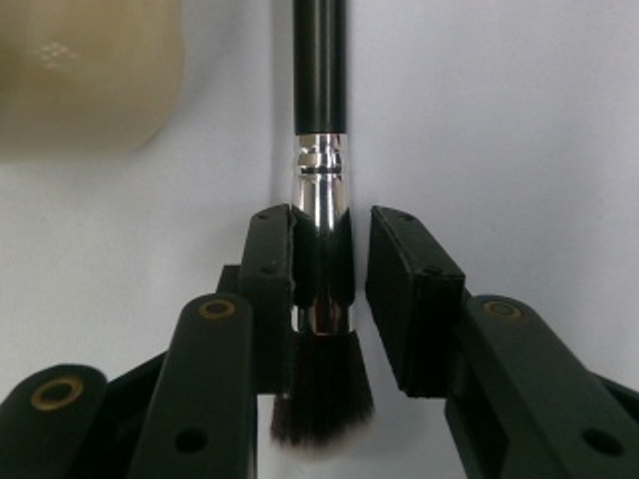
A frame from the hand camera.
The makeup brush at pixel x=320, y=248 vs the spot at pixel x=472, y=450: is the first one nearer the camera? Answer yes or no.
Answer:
No.
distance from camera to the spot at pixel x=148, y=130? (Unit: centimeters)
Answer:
Roughly 9.6 centimeters.
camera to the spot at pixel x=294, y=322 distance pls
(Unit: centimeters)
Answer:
Roughly 9.4 centimeters.
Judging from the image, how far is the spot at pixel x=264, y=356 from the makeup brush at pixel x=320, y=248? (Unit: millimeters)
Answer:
Roughly 28 millimeters.
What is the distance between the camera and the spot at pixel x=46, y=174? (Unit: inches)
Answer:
Roughly 4.3 inches.
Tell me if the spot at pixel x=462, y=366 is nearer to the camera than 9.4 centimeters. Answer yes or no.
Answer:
Yes.
